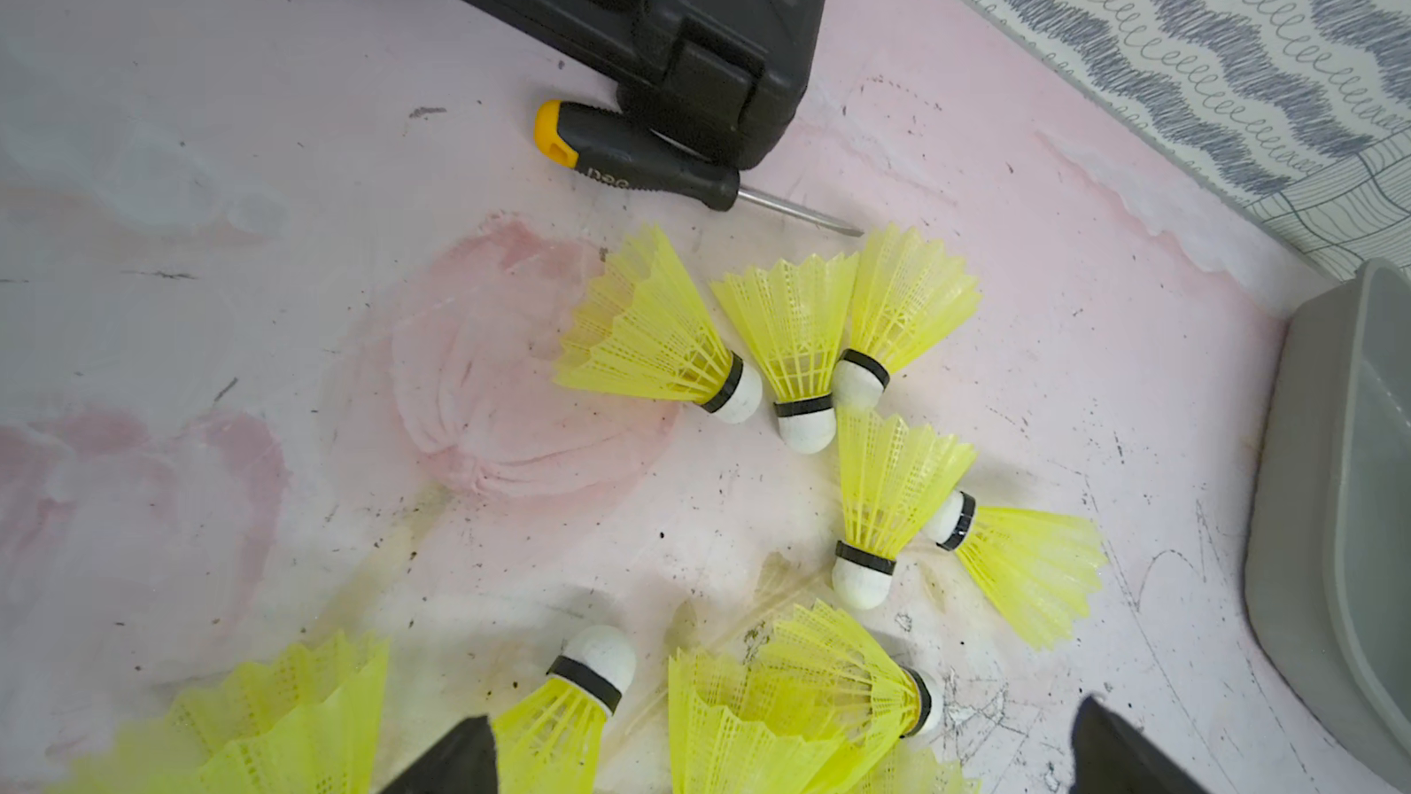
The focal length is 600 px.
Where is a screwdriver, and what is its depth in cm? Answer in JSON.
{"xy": [637, 159], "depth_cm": 24.9}
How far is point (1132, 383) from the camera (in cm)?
39.6
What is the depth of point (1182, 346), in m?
0.431
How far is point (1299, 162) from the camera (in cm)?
50.5
